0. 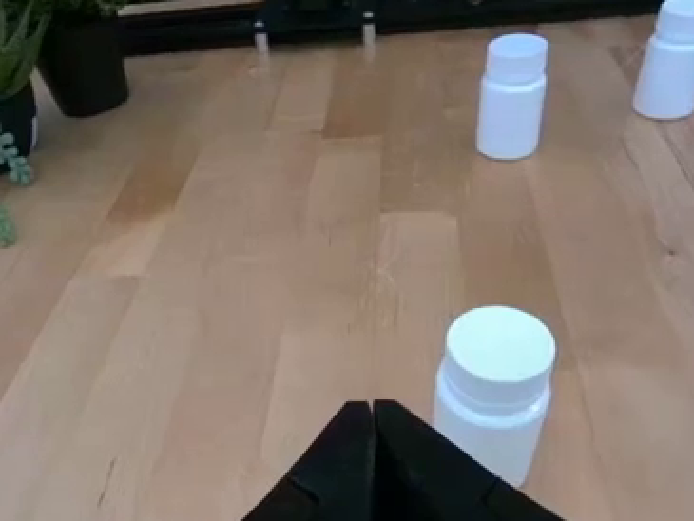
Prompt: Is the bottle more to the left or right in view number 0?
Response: Right.

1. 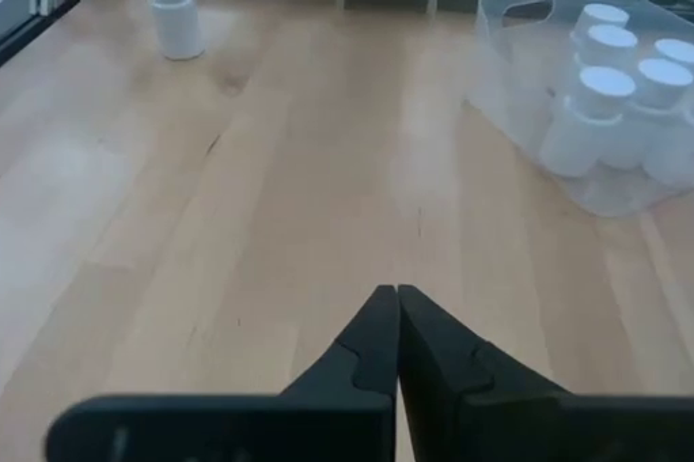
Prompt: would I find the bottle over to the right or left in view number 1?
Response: Right.

